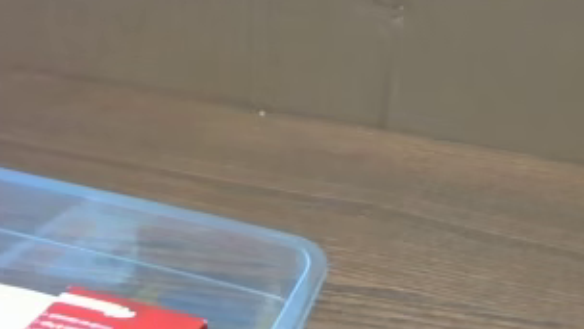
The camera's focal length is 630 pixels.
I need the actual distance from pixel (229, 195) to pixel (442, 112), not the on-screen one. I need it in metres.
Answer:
approximately 0.239 m
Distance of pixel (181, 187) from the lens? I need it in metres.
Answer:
approximately 0.522 m
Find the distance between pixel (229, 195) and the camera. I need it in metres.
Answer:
approximately 0.515 m
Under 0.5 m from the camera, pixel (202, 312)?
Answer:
yes
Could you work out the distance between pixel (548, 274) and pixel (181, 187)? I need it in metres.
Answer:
approximately 0.293 m
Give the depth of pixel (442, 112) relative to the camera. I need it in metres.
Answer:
approximately 0.619 m
